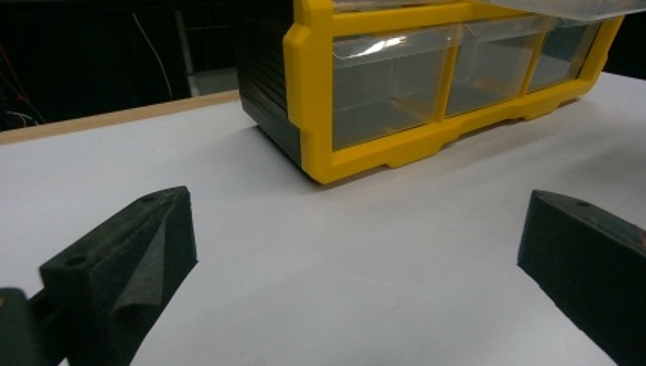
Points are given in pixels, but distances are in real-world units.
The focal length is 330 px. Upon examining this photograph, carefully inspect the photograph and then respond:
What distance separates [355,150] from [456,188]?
0.280 ft

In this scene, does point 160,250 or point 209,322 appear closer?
point 160,250

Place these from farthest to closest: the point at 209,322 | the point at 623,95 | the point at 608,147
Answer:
1. the point at 623,95
2. the point at 608,147
3. the point at 209,322

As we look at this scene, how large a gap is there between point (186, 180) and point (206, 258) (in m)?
0.097

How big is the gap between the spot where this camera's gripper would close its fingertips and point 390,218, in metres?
0.125

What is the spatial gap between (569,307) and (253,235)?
0.584 ft

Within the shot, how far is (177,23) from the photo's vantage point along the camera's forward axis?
3.981ft

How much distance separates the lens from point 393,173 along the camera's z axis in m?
0.280

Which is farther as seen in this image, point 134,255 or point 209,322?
point 209,322

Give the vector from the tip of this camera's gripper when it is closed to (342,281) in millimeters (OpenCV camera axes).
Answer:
(1, 48, 73)

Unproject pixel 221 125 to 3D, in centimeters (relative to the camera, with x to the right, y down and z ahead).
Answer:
(-11.2, -6.4, 36.6)

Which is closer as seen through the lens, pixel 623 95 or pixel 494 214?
pixel 494 214

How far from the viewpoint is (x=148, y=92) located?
131.7cm

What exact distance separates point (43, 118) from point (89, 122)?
118.0 centimetres

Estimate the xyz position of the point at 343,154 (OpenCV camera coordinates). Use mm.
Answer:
(16, -22, 254)

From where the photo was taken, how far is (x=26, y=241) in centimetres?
21.5

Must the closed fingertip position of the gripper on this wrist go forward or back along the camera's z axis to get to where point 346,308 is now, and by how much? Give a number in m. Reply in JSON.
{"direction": "forward", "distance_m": 0.058}

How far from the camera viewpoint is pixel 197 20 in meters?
1.234

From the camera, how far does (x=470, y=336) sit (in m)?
0.159

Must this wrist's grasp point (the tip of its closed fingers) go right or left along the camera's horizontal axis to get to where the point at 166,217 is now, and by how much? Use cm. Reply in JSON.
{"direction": "left", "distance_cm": 4.8}

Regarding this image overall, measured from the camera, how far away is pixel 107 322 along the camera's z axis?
61 mm

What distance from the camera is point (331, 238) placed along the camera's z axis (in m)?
0.216

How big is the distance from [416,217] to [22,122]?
5.105 ft

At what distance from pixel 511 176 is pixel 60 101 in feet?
5.004

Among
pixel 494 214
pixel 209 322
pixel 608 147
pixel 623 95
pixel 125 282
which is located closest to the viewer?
pixel 125 282

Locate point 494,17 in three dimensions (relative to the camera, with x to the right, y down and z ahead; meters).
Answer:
(0.135, -0.131, 0.258)

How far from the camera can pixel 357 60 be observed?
0.211 m
